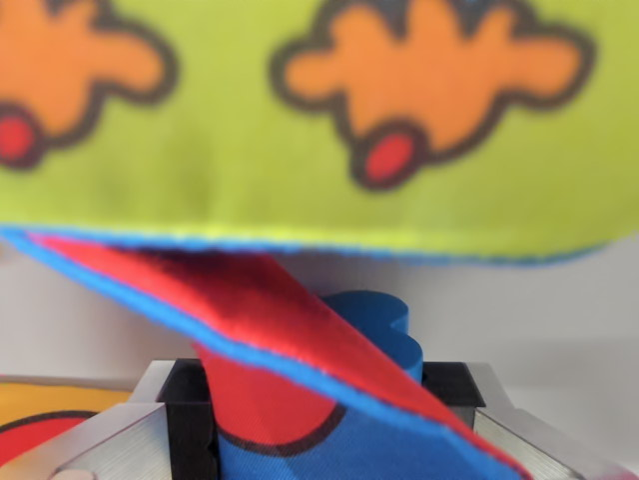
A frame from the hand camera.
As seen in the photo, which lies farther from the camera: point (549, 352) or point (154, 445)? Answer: Point (549, 352)
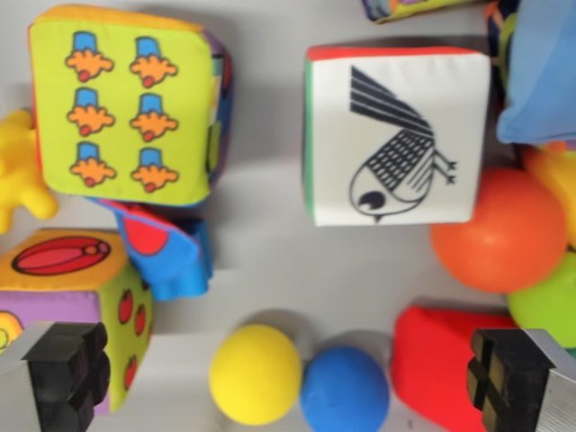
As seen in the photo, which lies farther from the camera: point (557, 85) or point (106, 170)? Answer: Point (106, 170)
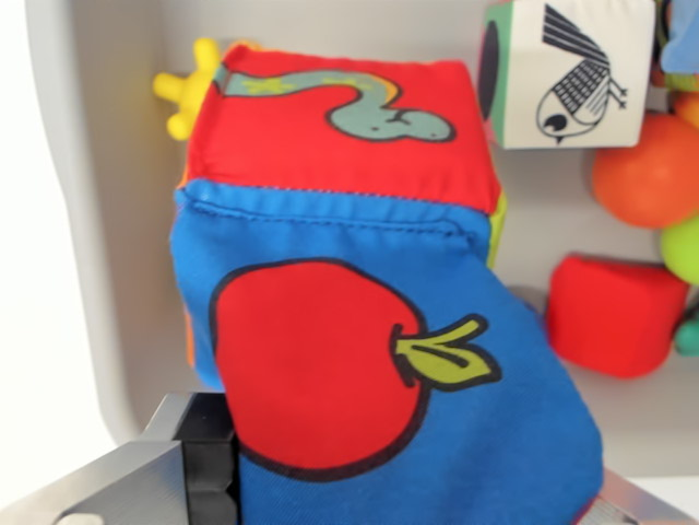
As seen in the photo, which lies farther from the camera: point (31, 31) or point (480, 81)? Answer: Point (480, 81)
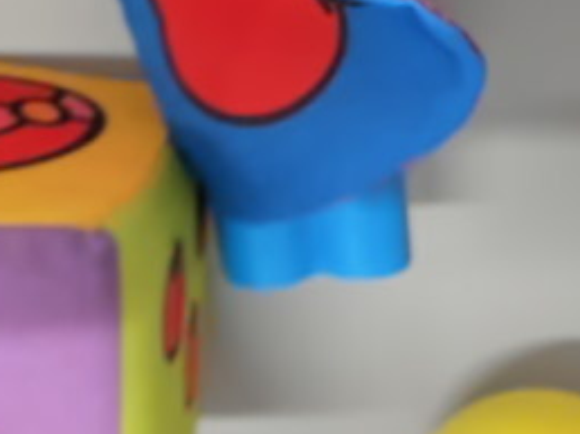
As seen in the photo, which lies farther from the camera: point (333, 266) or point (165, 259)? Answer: Point (333, 266)
